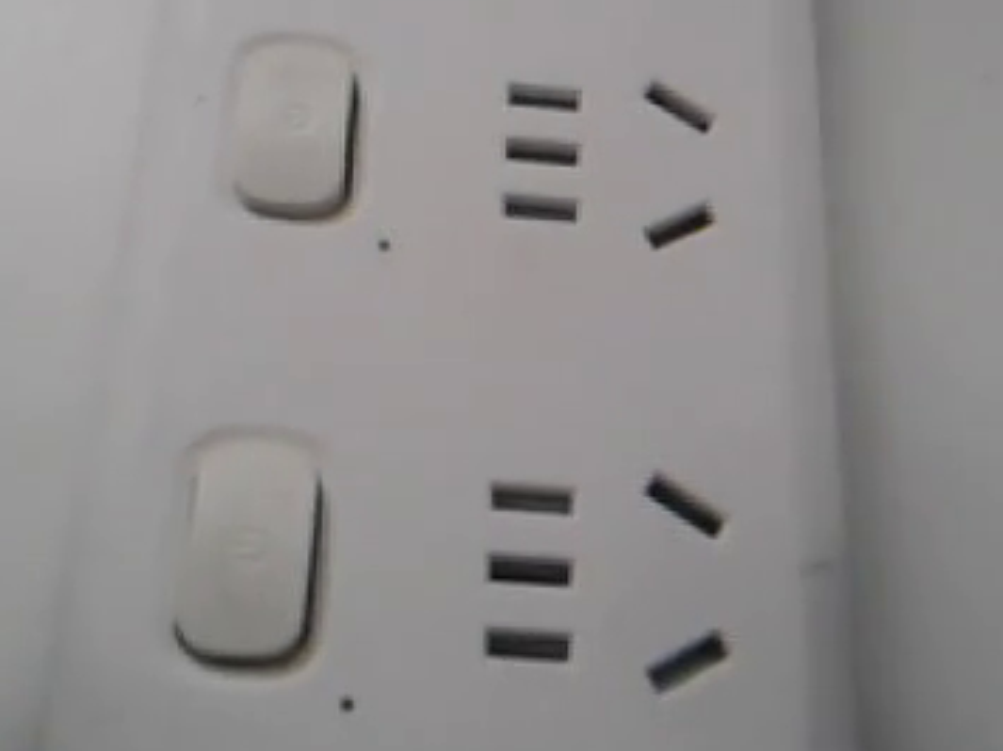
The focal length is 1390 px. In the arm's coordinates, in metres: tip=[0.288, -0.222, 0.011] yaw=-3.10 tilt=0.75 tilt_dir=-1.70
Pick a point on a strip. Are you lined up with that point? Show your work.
Strip: at (498, 326)
Spot straight below the gripper: (481, 602)
Offset right in the image ≈ 0.002 m
Offset up in the image ≈ 0.026 m
Image right, in the arm's axes = (cos(yaw), sin(yaw)) = (cos(-3.10), sin(-3.10)) = (-0.999, -0.042)
Image up, in the arm's axes = (-sin(yaw), cos(yaw)) = (0.042, -0.999)
Move = offset right × image right + offset up × image up = 0.002 × (-0.999, -0.042) + 0.026 × (0.042, -0.999) = (-0.001, -0.026) m
Target = tip + move = (0.288, -0.222) + (-0.001, -0.026) = (0.287, -0.248) m
Length of the move = √((-0.001)² + (-0.026)²) = 0.026 m
Lined up (within 0.02 m)? 0.026 ≥ 0.02, so no
